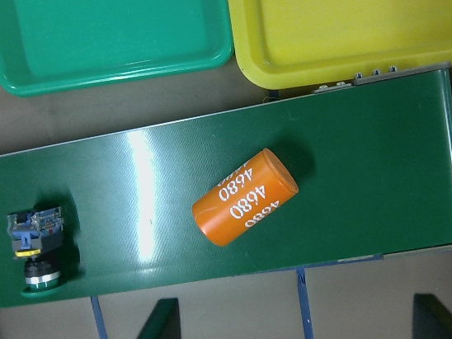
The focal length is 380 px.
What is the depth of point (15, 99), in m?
0.419
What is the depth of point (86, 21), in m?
0.398
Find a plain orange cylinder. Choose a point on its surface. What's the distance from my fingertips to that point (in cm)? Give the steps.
Where the fingertips would meet: at (293, 304), depth ≈ 16.0 cm
Plain orange cylinder: at (251, 193), depth ≈ 30.2 cm
Ahead = object depth − fingertip depth = 30.2 − 16.0 = 14.2 cm
Right of the fingertips ≈ -2.3 cm
Down from the fingertips ≈ -3.7 cm
Distance = √(ahead² + right² + down²) = √(14.2² + (-2.3)² + (-3.7)²) = 14.9 cm
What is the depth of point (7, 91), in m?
0.419
